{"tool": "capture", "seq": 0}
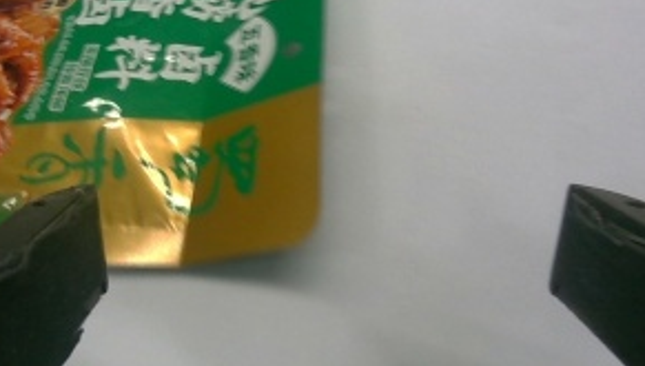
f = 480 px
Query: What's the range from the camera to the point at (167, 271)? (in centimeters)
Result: 16.7
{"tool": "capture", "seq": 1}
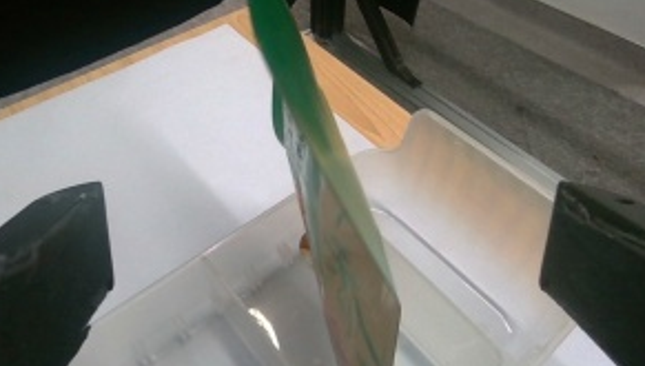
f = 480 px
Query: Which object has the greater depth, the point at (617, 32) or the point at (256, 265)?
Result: point at (617, 32)
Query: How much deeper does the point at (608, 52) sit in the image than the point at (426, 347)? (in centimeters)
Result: 121.7
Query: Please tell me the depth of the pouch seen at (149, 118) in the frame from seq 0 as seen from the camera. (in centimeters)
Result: 18.8
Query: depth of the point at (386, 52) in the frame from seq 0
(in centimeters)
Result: 21.4
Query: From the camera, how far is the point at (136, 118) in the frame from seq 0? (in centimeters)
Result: 18.8
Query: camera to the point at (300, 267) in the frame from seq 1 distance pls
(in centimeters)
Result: 31.0
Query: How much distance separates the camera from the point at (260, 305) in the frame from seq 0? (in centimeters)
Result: 15.8
